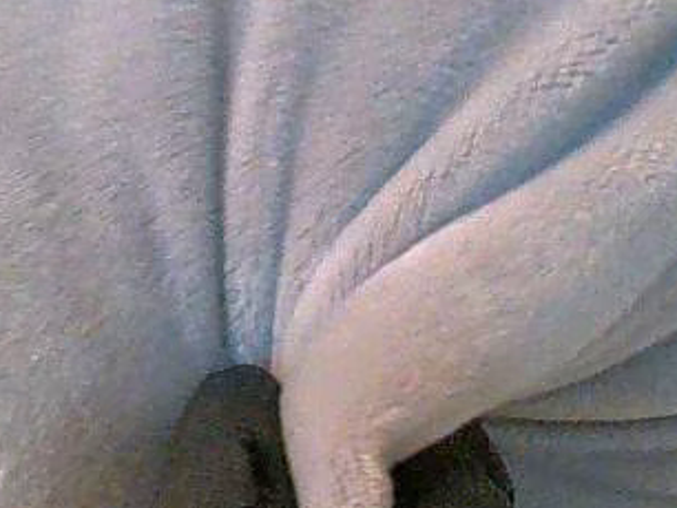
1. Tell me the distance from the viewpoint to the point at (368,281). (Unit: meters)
Approximately 0.081 m
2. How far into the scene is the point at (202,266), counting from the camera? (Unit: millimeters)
Approximately 93 mm
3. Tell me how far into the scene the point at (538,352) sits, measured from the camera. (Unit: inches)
Approximately 2.8 in
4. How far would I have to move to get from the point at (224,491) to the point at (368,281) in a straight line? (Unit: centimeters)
Approximately 2.4 cm
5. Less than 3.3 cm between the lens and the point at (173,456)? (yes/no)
No
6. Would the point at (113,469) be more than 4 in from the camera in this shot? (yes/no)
No
